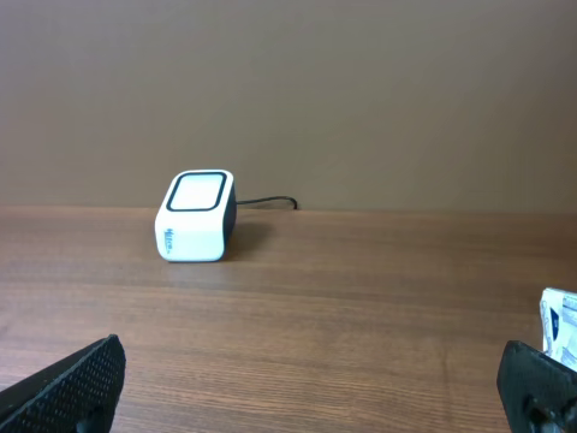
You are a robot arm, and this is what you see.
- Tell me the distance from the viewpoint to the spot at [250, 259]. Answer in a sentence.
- From the viewpoint of this photo, the spot at [250, 259] is 519 mm away.
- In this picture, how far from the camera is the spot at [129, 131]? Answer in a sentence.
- Along the camera's viewing axis, the spot at [129, 131] is 650 mm out.
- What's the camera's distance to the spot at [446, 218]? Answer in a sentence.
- As far as I can tell, the spot at [446, 218] is 584 mm from the camera.
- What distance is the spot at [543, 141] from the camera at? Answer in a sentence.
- The distance between the lens and the spot at [543, 141] is 531 mm.
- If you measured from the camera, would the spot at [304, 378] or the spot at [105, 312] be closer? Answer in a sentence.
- Comparing how far the spot at [304, 378] and the spot at [105, 312] are from the camera, the nearer is the spot at [304, 378].
